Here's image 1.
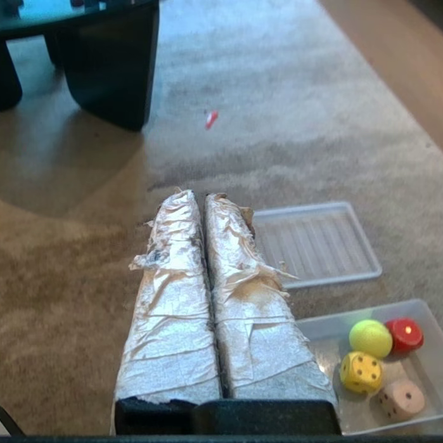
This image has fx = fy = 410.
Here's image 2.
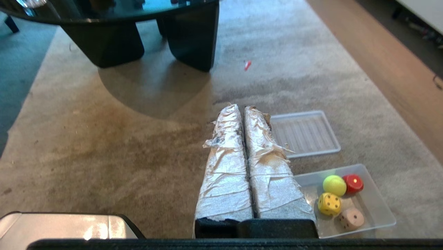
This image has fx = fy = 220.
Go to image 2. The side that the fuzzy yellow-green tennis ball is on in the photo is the right.
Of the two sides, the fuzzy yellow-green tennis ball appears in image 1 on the right.
